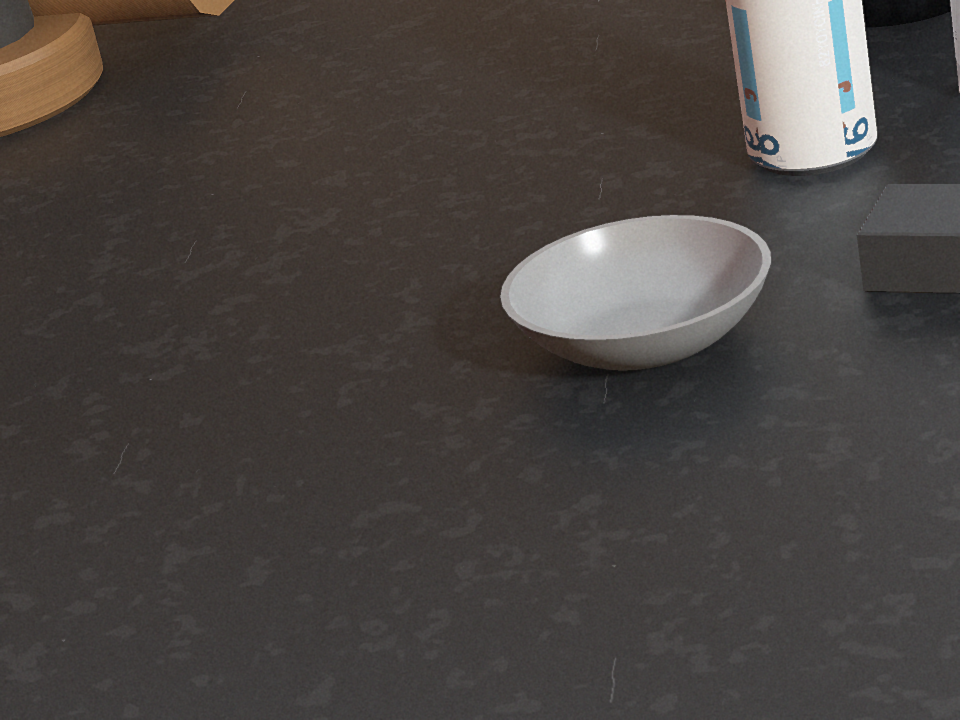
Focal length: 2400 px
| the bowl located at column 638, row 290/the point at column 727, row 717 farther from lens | the bowl located at column 638, row 290 |
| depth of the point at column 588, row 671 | 68.8 cm |
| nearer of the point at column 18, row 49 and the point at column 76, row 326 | the point at column 76, row 326 |
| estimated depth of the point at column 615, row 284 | 89.0 cm |
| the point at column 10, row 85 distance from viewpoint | 117.3 cm |
